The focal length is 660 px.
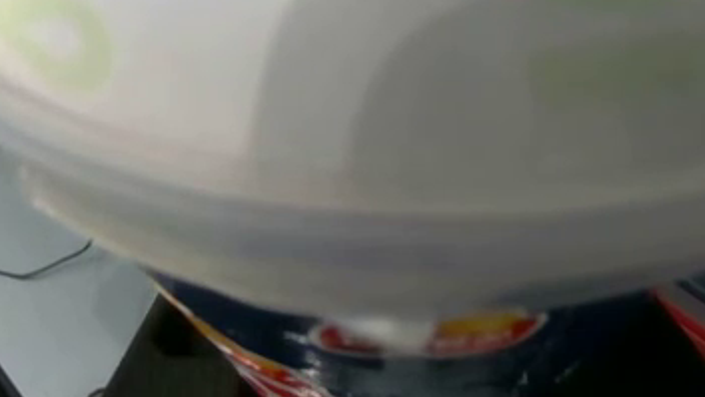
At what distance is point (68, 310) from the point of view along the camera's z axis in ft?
4.001

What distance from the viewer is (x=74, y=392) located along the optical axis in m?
1.150

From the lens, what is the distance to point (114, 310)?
1216 mm

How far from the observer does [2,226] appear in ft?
4.352

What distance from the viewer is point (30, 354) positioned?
1.182m

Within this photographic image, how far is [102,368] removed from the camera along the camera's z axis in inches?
45.96

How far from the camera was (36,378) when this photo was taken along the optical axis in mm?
1162
